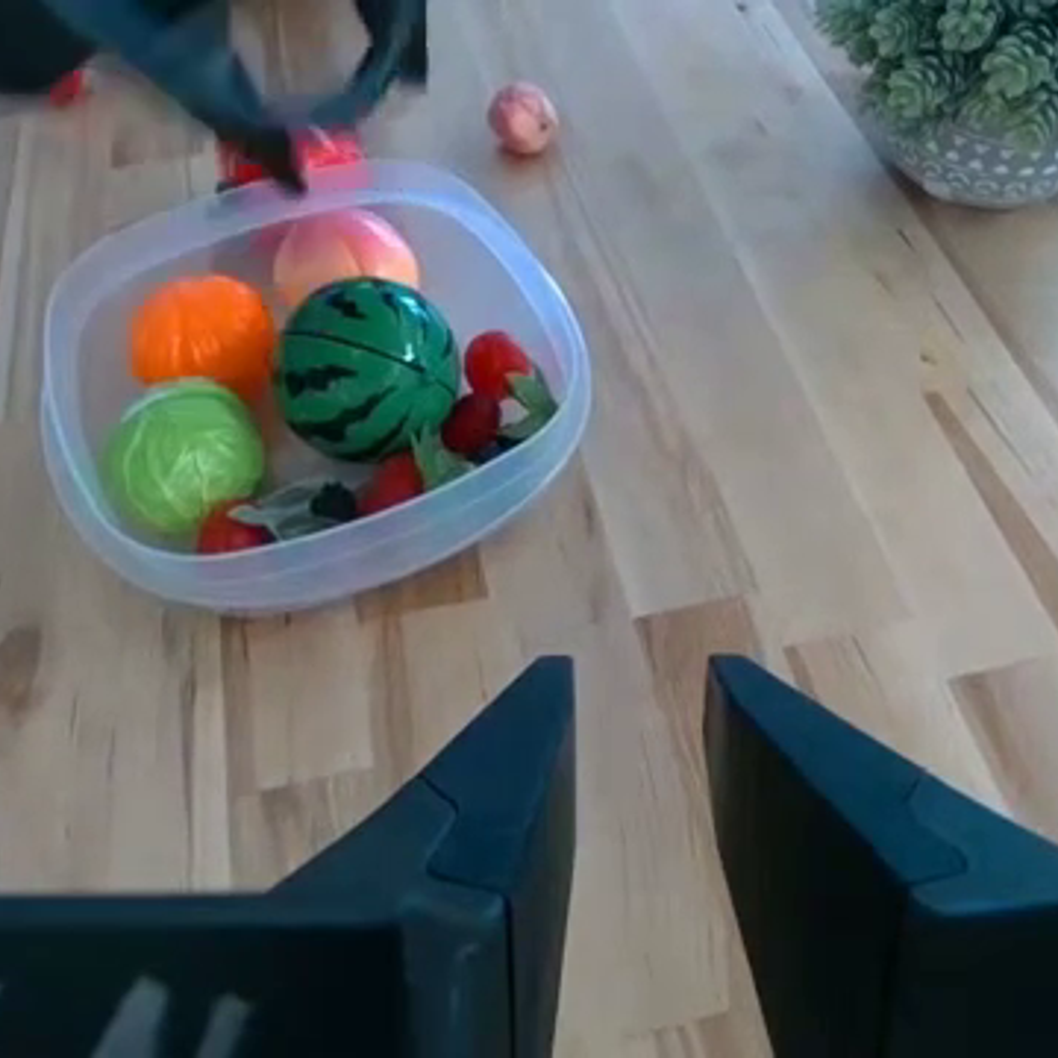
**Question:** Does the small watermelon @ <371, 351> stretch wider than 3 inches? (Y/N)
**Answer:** N.

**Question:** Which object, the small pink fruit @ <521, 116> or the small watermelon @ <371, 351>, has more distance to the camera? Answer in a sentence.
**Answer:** Seen from the camera, of the small pink fruit @ <521, 116> and the small watermelon @ <371, 351> the further one is the small pink fruit.

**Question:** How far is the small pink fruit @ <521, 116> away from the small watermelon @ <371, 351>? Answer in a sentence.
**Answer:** The distance of the small pink fruit @ <521, 116> from the small watermelon @ <371, 351> is about 20.5 centimetres.

